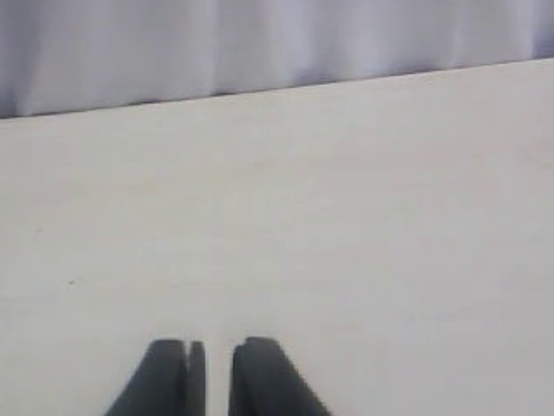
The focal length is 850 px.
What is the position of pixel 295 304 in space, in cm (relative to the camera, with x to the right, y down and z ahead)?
(1.0, 5.1, 45.0)

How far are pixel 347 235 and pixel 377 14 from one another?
0.773ft

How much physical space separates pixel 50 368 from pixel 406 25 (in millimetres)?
396

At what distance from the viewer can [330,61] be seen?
683 mm

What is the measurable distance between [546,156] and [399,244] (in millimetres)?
136

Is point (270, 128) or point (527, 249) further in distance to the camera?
point (270, 128)

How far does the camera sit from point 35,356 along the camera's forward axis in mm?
431

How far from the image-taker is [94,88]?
26.87 inches

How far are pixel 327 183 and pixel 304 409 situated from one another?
46.2 cm

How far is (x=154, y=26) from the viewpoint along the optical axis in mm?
657

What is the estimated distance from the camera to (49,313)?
46.1 centimetres

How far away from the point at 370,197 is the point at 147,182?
0.15 meters

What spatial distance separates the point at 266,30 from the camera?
66.3 centimetres

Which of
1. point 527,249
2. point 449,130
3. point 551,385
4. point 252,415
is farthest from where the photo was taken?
point 449,130

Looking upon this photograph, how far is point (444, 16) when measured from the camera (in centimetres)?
66.8

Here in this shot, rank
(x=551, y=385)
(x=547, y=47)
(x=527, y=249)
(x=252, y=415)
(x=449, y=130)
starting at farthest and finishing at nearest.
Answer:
(x=547, y=47) > (x=449, y=130) > (x=527, y=249) > (x=551, y=385) > (x=252, y=415)

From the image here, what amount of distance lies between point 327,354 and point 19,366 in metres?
0.16

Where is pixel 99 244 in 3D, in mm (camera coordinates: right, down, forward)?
(-109, 22, 516)

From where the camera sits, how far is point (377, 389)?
15.45 inches

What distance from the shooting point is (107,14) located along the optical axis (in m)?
0.65

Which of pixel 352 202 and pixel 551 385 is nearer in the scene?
pixel 551 385

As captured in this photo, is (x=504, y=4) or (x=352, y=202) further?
(x=504, y=4)

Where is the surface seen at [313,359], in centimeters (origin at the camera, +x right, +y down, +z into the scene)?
(1.7, 7.4, 41.2)
